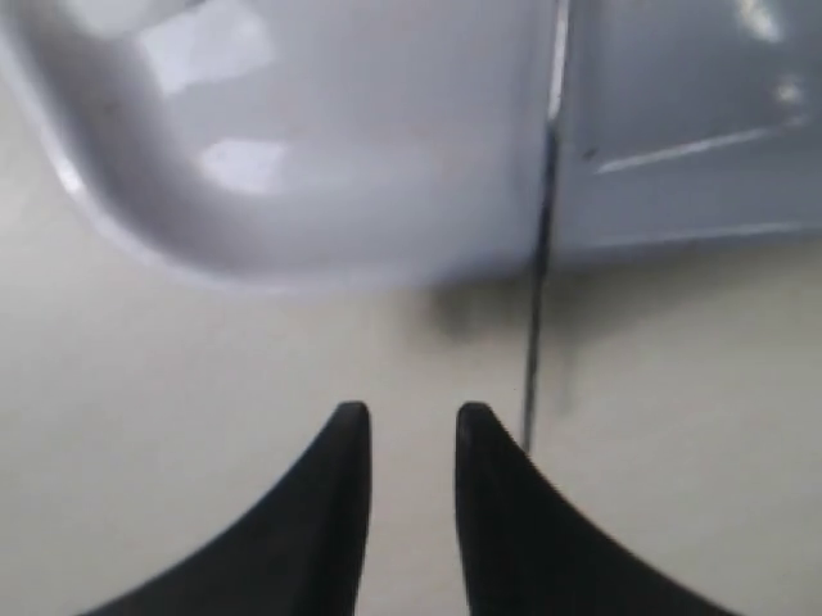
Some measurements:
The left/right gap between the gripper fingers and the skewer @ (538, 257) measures 2.5 cm to the right.
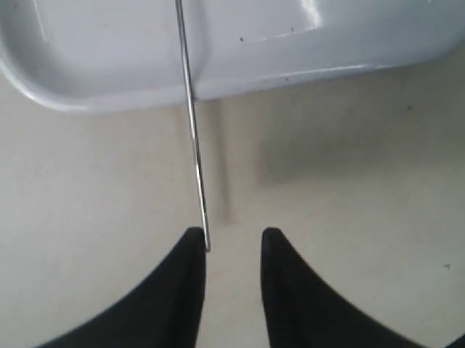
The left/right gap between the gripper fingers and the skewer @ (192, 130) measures 1.8 cm to the left.
